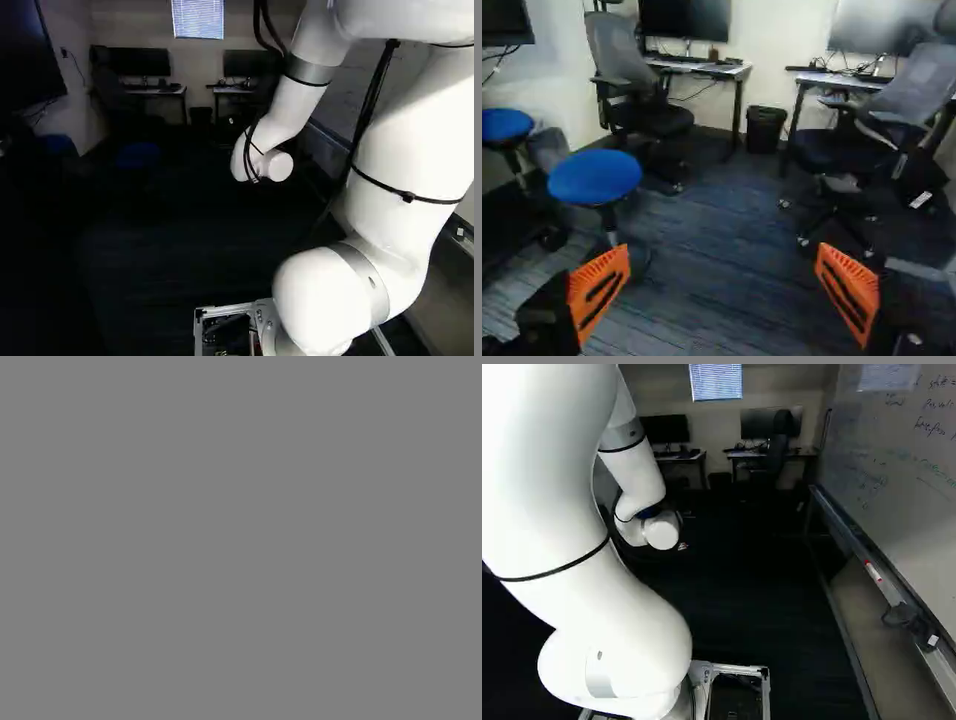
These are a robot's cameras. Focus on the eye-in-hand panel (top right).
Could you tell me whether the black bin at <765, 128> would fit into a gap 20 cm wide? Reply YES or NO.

NO.

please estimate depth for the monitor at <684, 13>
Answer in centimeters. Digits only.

208.0

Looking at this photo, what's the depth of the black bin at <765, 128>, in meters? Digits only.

2.334

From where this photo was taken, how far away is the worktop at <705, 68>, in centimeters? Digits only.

197.9

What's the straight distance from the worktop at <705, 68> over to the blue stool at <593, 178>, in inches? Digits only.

58.6

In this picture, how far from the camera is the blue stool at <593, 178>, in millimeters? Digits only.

895

